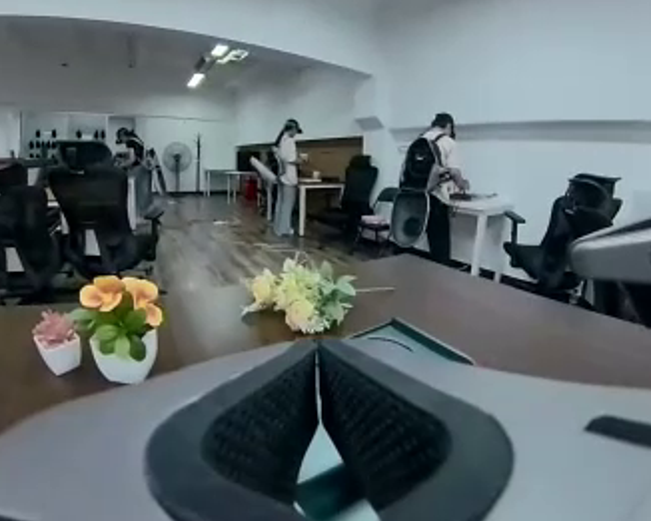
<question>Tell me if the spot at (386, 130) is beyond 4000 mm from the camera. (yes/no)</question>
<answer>No</answer>
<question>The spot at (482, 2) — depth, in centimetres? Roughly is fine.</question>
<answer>187 cm</answer>
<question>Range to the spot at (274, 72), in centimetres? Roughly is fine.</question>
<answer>469 cm</answer>
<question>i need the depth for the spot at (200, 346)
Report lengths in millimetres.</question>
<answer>459 mm</answer>
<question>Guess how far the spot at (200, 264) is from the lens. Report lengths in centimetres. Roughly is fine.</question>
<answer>274 cm</answer>
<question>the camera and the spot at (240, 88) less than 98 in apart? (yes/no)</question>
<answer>No</answer>
